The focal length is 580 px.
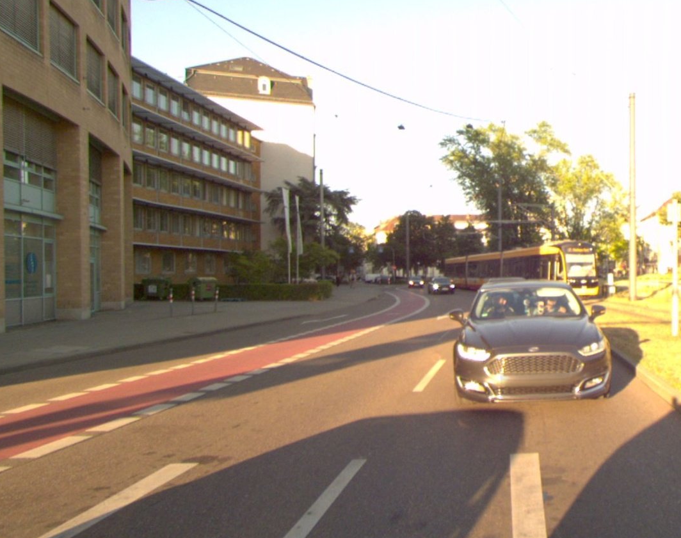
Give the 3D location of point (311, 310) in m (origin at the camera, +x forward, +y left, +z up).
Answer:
(31.65, 0.95, -2.12)

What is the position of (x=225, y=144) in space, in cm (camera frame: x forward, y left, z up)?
(5643, 872, 1079)

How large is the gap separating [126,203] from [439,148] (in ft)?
133

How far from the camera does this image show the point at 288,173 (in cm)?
6769

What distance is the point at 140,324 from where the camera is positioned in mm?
22506

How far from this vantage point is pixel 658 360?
901cm

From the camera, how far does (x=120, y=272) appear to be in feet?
96.5

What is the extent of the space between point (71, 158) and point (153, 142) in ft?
86.5

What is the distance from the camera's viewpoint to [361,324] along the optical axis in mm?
21838

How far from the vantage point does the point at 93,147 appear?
28258 millimetres

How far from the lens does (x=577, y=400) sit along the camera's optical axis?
580 centimetres

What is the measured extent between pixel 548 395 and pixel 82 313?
68.9 feet

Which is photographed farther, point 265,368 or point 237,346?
point 237,346

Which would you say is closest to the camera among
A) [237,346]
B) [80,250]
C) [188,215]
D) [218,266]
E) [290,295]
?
[237,346]

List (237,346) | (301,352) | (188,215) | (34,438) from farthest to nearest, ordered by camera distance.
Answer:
(188,215) → (237,346) → (301,352) → (34,438)

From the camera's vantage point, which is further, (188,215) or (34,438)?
(188,215)

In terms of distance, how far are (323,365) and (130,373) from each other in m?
3.63

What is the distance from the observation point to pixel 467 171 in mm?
67636

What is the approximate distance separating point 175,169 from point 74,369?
38.5 meters

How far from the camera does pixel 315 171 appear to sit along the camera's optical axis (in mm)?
67964

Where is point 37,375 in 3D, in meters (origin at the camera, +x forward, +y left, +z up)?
(13.60, 5.43, -2.08)

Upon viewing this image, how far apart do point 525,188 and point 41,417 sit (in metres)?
64.7
